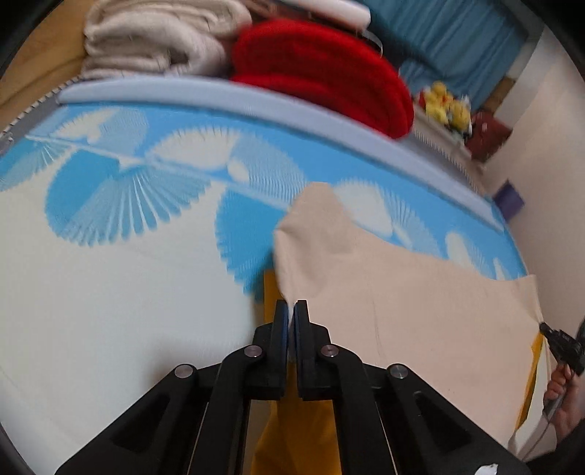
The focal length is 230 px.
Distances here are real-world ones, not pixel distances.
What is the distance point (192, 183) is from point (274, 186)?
0.117 meters

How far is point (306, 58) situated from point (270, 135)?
0.782 ft

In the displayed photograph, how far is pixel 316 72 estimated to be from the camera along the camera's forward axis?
0.430 m

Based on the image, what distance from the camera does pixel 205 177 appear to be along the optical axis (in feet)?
0.936

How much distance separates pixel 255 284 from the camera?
228 millimetres

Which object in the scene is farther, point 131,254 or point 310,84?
point 310,84

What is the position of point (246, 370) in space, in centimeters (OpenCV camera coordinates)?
(-1.5, 4.2, 6.8)

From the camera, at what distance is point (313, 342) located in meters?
0.085

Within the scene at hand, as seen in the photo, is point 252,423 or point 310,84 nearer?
point 252,423

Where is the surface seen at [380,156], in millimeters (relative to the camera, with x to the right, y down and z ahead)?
(228, -232, 508)

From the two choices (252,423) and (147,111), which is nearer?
(252,423)

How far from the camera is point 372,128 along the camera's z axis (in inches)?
21.80

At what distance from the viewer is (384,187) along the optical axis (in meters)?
0.450

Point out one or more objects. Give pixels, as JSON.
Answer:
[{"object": "large beige cloth", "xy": [402, 311]}, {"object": "blue curtain", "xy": [457, 40]}]

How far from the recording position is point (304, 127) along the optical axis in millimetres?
439

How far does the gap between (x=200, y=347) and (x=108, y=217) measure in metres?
0.186

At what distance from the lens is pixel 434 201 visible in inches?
21.37

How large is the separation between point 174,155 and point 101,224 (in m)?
0.157
